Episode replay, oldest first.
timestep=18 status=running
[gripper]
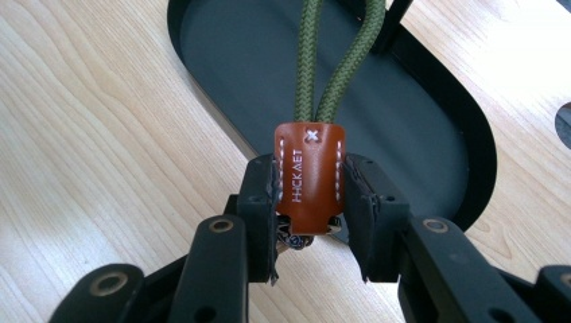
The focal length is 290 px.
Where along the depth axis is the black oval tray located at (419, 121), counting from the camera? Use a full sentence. The black oval tray located at (419, 121) appears at a camera distance of 9.7 inches.
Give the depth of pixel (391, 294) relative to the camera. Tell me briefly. From the lens, pixel (391, 294) is about 8.6 inches away.
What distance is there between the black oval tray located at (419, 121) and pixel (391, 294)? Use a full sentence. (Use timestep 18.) The black oval tray located at (419, 121) and pixel (391, 294) sit about 5.5 inches from each other.
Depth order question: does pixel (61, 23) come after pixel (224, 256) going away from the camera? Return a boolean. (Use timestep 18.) true
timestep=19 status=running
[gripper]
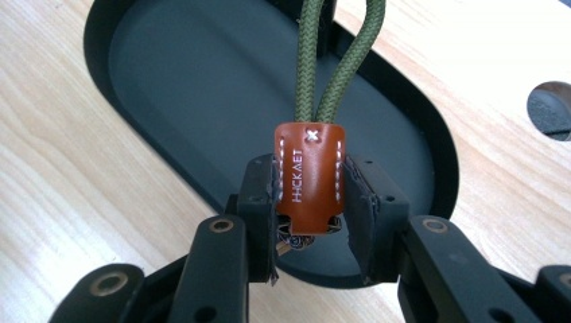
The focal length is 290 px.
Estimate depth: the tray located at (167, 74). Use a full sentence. Judging by eye, the tray located at (167, 74) is 9.3 inches from the camera.
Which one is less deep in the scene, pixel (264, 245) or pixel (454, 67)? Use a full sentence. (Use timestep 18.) Of pixel (454, 67) and pixel (264, 245), the one nearer the lens is pixel (264, 245).
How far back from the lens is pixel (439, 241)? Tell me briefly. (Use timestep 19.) The range from the camera to pixel (439, 241) is 2.5 inches.
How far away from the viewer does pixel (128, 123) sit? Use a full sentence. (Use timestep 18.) Relative to the camera, pixel (128, 123) sits at a depth of 9.4 inches.
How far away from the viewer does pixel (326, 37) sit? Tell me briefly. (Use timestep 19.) Along the camera's viewing axis, pixel (326, 37) is 8.5 inches out.
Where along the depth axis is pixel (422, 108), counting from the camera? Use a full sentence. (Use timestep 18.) The estimated depth of pixel (422, 108) from the camera is 9.8 inches.
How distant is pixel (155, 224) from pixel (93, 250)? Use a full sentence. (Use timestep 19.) Taking depth into account, pixel (93, 250) and pixel (155, 224) are 1.9 inches apart.
